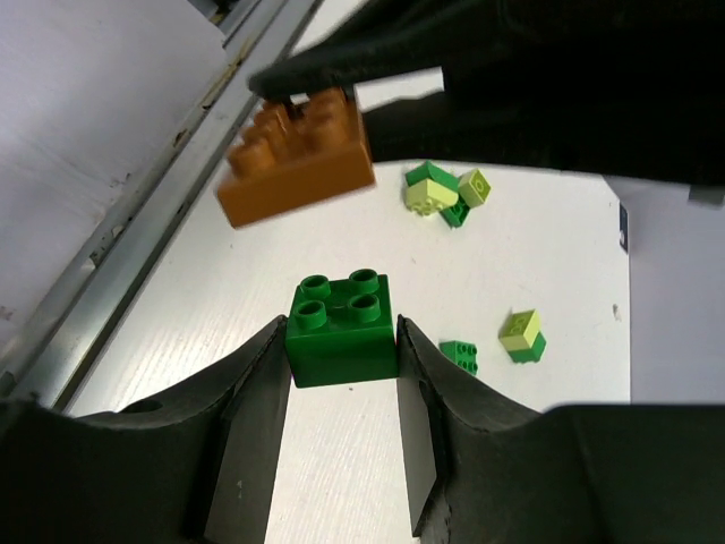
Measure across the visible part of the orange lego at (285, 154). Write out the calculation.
Physical span ≈ 2.8 cm
Opposite edges: (232, 171), (363, 130)
Span in pixels = √((363 − 232)² + (171 − 130)²) = 137 px
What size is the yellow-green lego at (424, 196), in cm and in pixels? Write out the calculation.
Physical span ≈ 4.7 cm
Opposite edges: (407, 188), (448, 208)
Span in pixels = √((448 − 407)² + (208 − 188)²) = 46 px
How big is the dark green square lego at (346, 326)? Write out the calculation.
Physical span ≈ 3.0 cm
Opposite edges: (286, 333), (392, 322)
Span in pixels = √((392 − 286)² + (333 − 322)²) = 107 px
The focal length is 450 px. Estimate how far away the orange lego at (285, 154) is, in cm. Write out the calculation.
Distance = focal length × physical span ÷ span in pixels = 450 × 2.8 ÷ 137 = 9.2 cm
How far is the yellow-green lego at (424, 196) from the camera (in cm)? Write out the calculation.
Distance = focal length × physical span ÷ span in pixels = 450 × 4.7 ÷ 46 = 46.0 cm
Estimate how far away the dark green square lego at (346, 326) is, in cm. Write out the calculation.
Distance = focal length × physical span ÷ span in pixels = 450 × 3.0 ÷ 107 = 12.6 cm
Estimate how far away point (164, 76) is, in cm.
31.8
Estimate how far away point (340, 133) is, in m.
0.088
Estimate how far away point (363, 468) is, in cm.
35.5
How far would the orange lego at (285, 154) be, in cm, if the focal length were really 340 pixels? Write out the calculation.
Distance = focal length × physical span ÷ span in pixels = 340 × 2.8 ÷ 137 = 6.9 cm
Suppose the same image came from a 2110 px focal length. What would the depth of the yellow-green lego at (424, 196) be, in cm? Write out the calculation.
Distance = focal length × physical span ÷ span in pixels = 2110 × 4.7 ÷ 46 = 215.6 cm
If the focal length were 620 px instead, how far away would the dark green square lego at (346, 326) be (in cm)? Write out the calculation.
Distance = focal length × physical span ÷ span in pixels = 620 × 3.0 ÷ 107 = 17.4 cm
